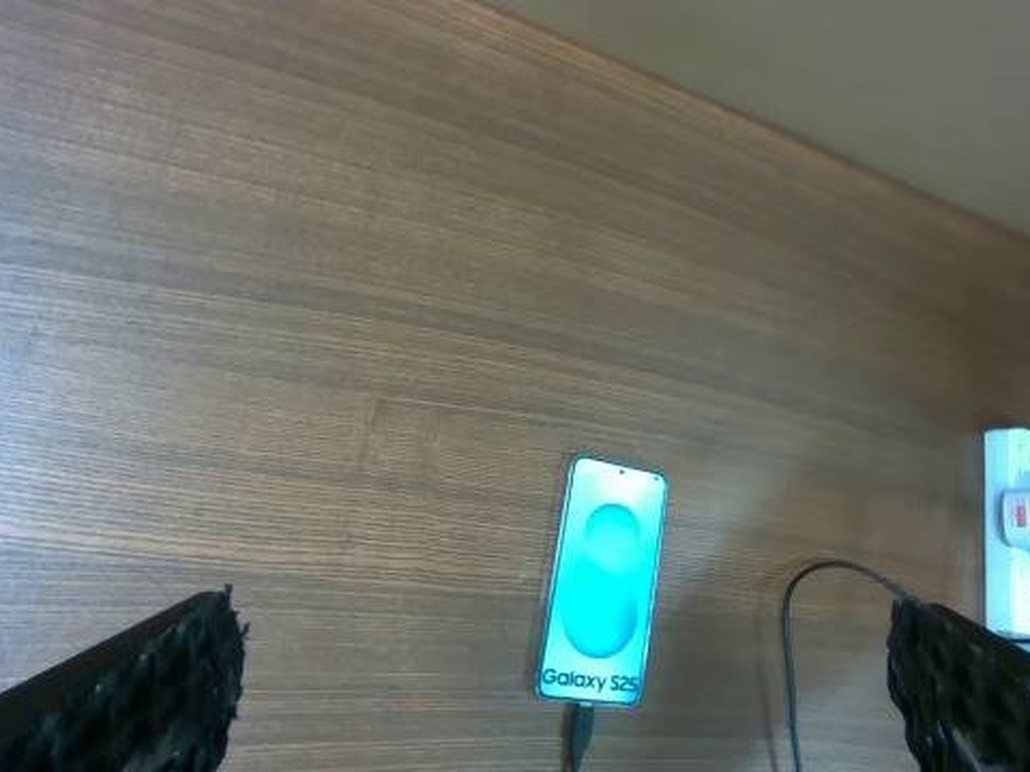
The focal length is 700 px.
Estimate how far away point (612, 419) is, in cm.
46.6
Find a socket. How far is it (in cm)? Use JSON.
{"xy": [1013, 447], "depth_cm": 60.4}
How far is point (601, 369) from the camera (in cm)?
46.9
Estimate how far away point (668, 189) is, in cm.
52.0
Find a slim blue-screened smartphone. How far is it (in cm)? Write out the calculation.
Position in the image: (593, 652)
Endpoints: (587, 700), (617, 464)
Size in pixels = sqrt((617 - 587)**2 + (700 - 464)**2) = 238 px
Physical size ~ 14.4 cm
Distance from the camera = focal length * physical size / size in pixels = 700 * 14.4 / 238 = 42.4 cm
